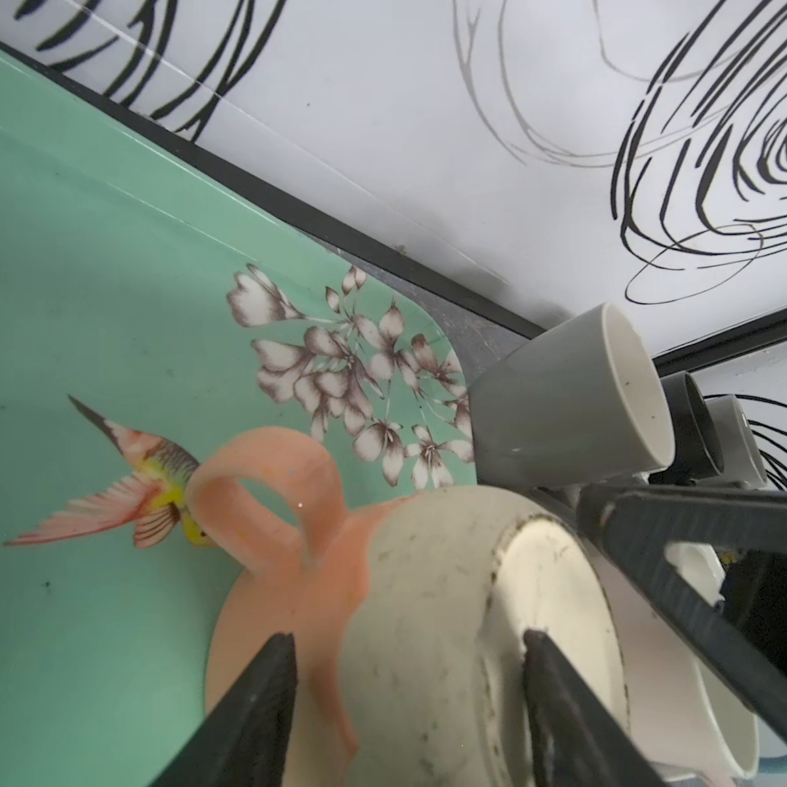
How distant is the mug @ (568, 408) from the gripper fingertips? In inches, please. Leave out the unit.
5.5
